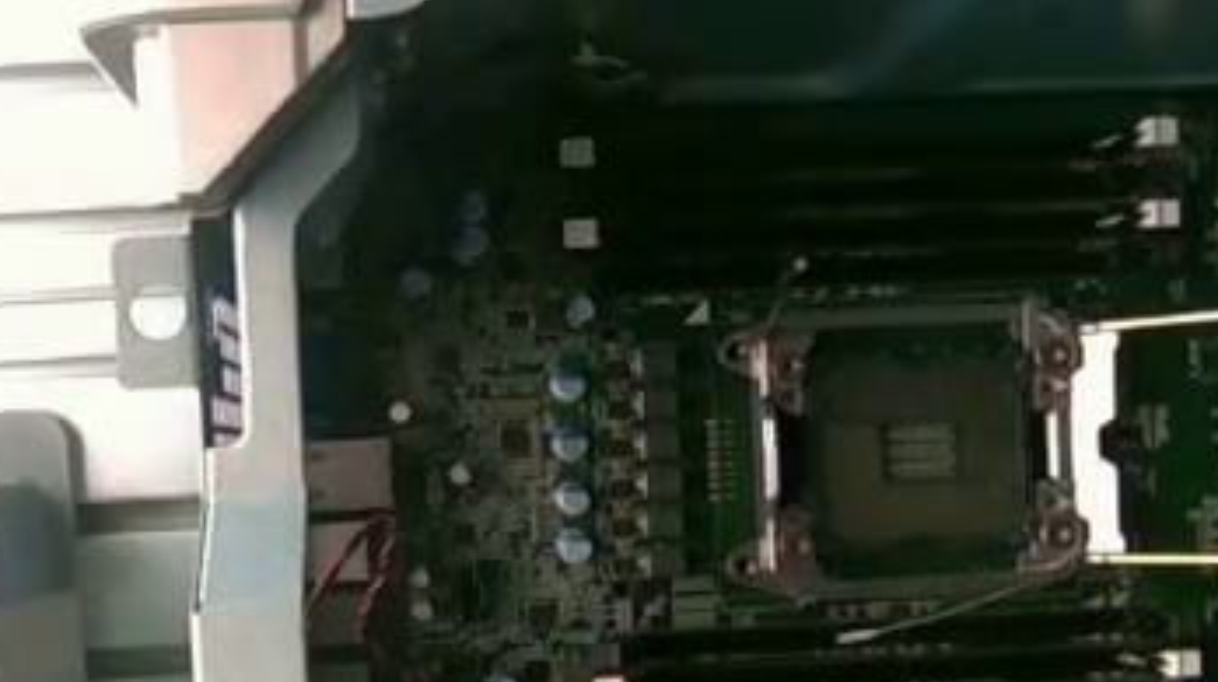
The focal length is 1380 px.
Operator: How much jaw opening does the CPU socket at [911, 424] require?
(A) 298 mm
(B) 157 mm
(C) 43 mm
(D) 82 mm
Robot: (D) 82 mm
Operator: What's the range from the camera to the CPU socket at [911, 424]?
(A) 359 mm
(B) 242 mm
Robot: (A) 359 mm
